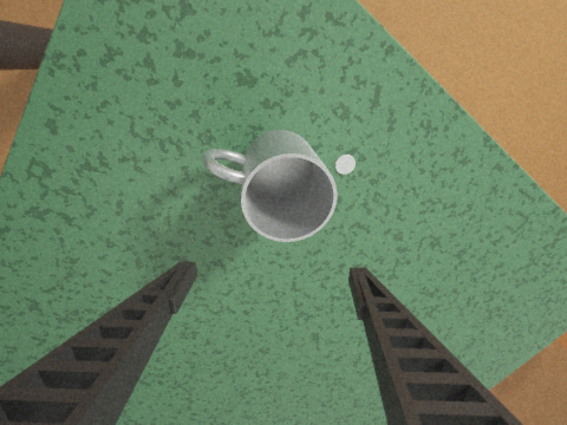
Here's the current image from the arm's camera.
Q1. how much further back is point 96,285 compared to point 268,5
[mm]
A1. The camera's distance to point 96,285 is greater than its distance to point 268,5 by 108 mm.

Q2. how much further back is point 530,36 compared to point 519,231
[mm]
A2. The camera's distance to point 530,36 is greater than its distance to point 519,231 by 584 mm.

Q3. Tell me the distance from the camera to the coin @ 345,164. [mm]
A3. In this image, the depth of the coin @ 345,164 is roughly 323 mm.

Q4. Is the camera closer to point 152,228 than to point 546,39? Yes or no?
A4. Yes.

